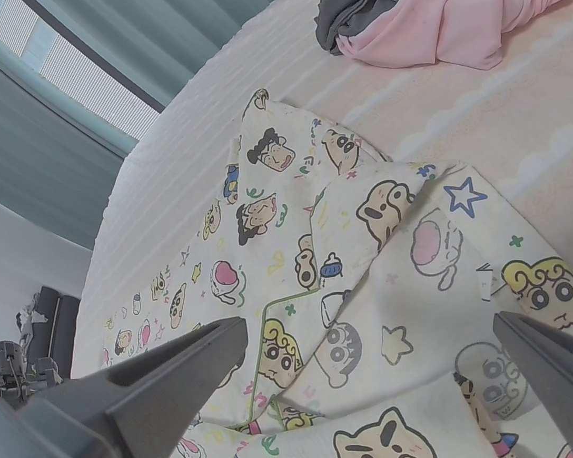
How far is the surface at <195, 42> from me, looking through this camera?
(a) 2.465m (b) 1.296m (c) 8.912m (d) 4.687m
(b)
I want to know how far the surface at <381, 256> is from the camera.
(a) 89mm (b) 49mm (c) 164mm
(c)
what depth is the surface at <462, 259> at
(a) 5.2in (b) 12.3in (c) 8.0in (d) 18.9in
(a)
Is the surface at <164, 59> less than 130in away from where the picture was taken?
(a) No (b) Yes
(b)
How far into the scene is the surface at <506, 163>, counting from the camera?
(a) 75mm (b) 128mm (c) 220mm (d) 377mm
(b)
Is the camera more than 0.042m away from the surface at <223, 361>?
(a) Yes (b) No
(a)
